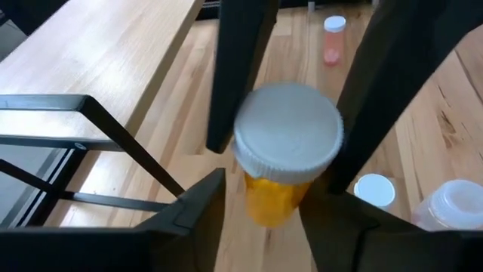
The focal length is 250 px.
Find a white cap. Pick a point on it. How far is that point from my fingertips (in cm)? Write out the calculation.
Where the fingertips would meet: pixel (265, 180), depth ≈ 11.0 cm
White cap: pixel (289, 125), depth ≈ 6.1 cm
Forward = object depth - fingertip depth = 6.1 - 11.0 = -4.9 cm
Right of the fingertips ≈ 0.1 cm
Down from the fingertips ≈ -2.2 cm
Total distance = √(forward² + right² + down²) = √((-4.9)² + 0.1² + (-2.2)²) = 5.4 cm
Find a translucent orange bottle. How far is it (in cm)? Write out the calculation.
Pixel: (334, 23)
Edge pixels: (334, 16), (334, 64)
Apparent size = 64 - 16 = 48 px
Physical size ≈ 6.4 cm
Depth = focal length × physical size / apparent size = 250 × 6.4 / 48 = 33.3 cm
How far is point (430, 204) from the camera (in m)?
0.185
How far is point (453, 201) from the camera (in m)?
0.169
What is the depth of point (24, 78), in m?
0.217
